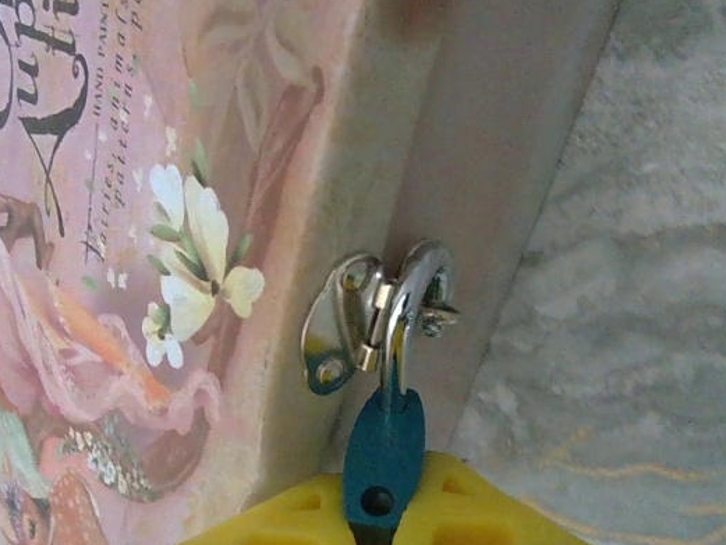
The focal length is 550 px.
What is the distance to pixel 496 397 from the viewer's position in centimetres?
14.7

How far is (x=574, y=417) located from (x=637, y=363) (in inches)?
0.84

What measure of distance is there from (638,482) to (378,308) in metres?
0.10

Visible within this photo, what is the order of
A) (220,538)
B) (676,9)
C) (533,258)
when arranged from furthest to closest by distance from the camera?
(533,258)
(676,9)
(220,538)

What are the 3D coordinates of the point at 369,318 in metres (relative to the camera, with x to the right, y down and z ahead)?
(0.001, 0.006, 0.072)

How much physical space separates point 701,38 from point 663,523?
0.11 metres

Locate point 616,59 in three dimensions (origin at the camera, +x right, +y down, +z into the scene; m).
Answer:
(0.056, -0.047, 0.121)

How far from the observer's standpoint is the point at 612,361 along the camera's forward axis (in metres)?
0.13

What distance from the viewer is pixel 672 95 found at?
0.12 metres

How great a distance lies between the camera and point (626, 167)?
0.12 m

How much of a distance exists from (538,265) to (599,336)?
0.074 ft

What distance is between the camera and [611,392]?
128 mm

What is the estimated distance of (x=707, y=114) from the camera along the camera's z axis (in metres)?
0.11

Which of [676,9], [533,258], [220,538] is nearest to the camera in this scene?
[220,538]

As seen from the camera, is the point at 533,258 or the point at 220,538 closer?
the point at 220,538

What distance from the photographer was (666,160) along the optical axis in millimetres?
116

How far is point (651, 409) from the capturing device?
0.403 ft

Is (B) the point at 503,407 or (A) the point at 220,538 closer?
(A) the point at 220,538

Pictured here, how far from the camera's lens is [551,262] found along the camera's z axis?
0.441 feet

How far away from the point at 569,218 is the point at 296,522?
0.10m

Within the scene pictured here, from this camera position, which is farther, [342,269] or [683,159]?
[683,159]

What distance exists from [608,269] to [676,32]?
0.05 m

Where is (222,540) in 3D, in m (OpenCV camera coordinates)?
(-0.016, 0.031, 0.062)
